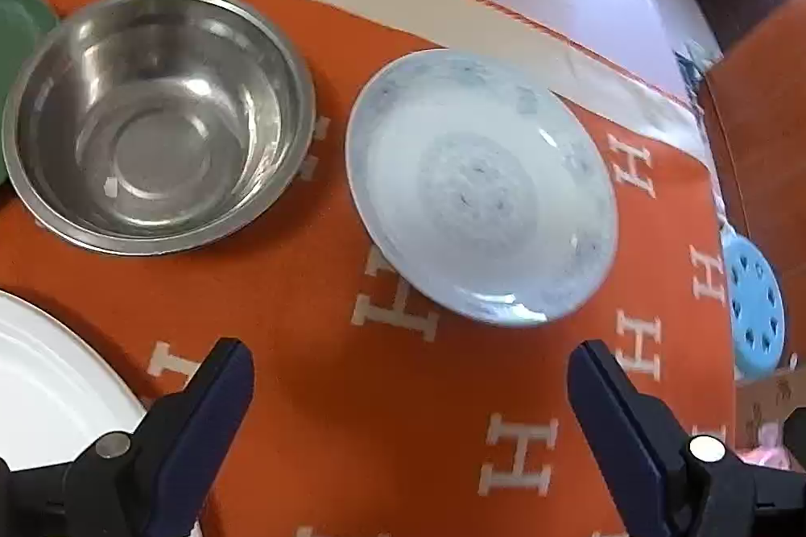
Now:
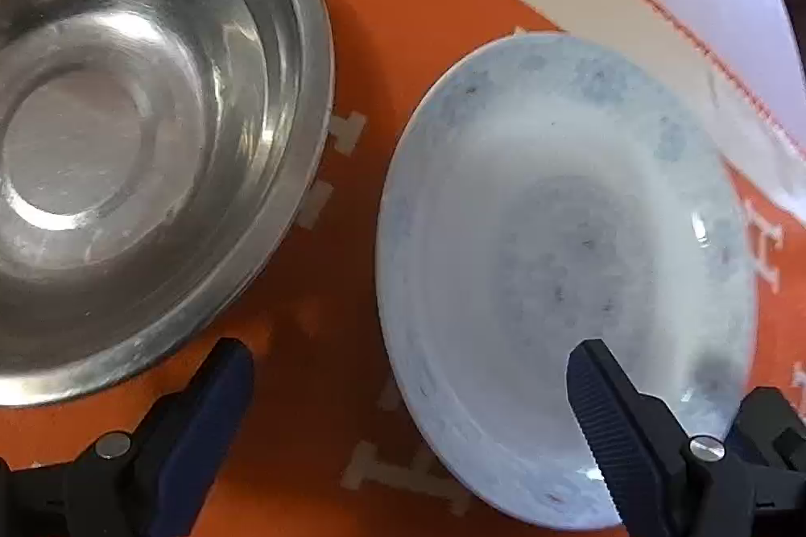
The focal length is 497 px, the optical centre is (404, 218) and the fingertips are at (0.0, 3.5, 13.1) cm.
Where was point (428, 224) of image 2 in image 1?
[374, 166]
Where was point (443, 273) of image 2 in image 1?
[388, 192]
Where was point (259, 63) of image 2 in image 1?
[273, 100]
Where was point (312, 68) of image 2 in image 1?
[304, 99]
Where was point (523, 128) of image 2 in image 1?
[423, 107]
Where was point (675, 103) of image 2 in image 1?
[527, 77]
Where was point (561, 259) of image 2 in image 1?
[462, 180]
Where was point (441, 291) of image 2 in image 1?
[389, 202]
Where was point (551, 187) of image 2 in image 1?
[448, 139]
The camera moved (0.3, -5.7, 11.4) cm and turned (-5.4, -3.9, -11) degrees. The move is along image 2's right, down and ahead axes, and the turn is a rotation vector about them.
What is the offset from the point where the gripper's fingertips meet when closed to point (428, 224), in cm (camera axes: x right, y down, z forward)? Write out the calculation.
Match in image 1: (374, 166)
Lens distortion: small
With the camera's turn undone = (374, 166) rotated by (5.4, 3.9, 11) degrees = (423, 117)
Parallax in y = 117 - 224 = -107 px
Pixels from centre = 117 - 218 = -101 px
Depth = (focal length * move down - pixels from centre * move ahead) / parallax = (497 * (-5.7) - (-101) * 11.4) / (-107) = (-2832.9 - (-1151.4)) / (-107) = -1681.5 / (-107) = 15.7 cm
Right of the camera = (x - centre x) * depth / focal length = (428 - 404) * 15.7 / 497 = 0.8 cm
Down from the camera = (y - centre y) * depth / focal length = (224 - 218) * 15.7 / 497 = 0.2 cm
From the fingertips = (right, down, depth) - fingertips = (0.8, 0.2, 15.7) - (0.0, 3.5, 13.1) = (0.8, -3.3, 2.6) cm
Between the fingers? no
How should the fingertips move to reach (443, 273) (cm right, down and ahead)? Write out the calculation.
Match in image 1: (388, 192)
Lens distortion: small
With the camera's turn undone = (388, 192) rotated by (5.4, 3.9, 11) degrees = (431, 146)
Parallax in y = 146 - 273 = -127 px
Pixels from centre = 146 - 218 = -72 px
Depth = (focal length * move down - pixels from centre * move ahead) / parallax = (497 * (-5.7) - (-72) * 11.4) / (-127) = (-2832.9 - (-820.8)) / (-127) = -2012.1 / (-127) = 15.8 cm
Right of the camera = (x - centre x) * depth / focal length = (443 - 404) * 15.8 / 497 = 1.2 cm
Down from the camera = (y - centre y) * depth / focal length = (273 - 218) * 15.8 / 497 = 1.7 cm
From the fingertips = (right, down, depth) - fingertips = (1.2, 1.7, 15.8) - (0.0, 3.5, 13.1) = (1.2, -1.8, 2.7) cm
Between the fingers? no
